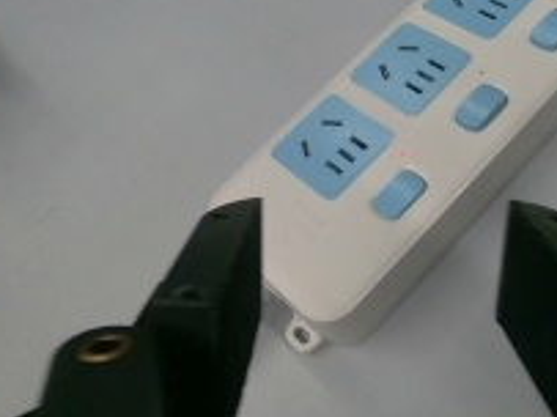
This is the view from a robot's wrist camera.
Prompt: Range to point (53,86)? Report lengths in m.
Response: Its depth is about 0.327 m.

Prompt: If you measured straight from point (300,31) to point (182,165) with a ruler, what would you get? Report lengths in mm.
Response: About 86 mm, straight-line.

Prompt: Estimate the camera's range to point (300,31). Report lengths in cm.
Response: Somewhere near 28.5 cm.

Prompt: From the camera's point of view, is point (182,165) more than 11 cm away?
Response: yes

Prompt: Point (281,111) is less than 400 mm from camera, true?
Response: yes

